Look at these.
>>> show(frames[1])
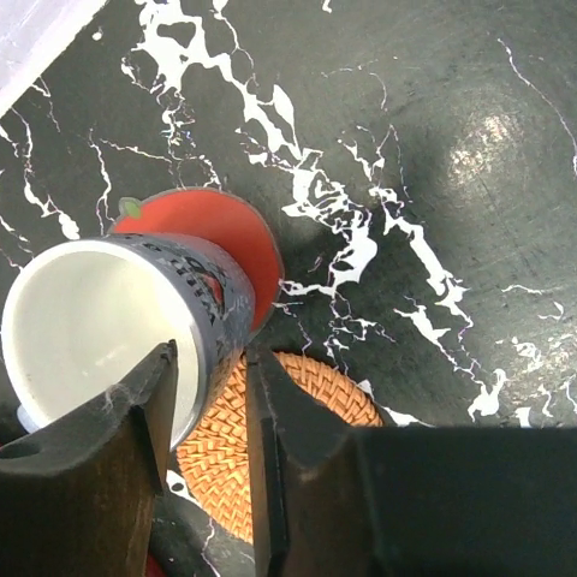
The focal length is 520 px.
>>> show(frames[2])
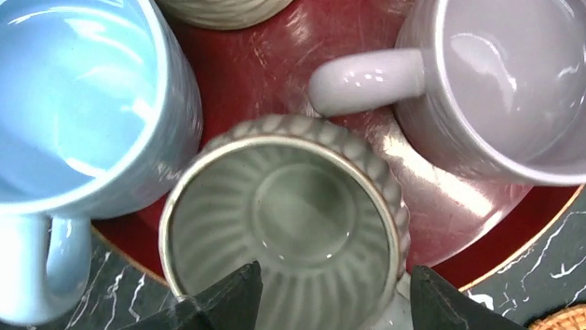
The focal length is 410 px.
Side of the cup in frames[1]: left.
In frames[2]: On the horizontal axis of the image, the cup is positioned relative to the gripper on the right.
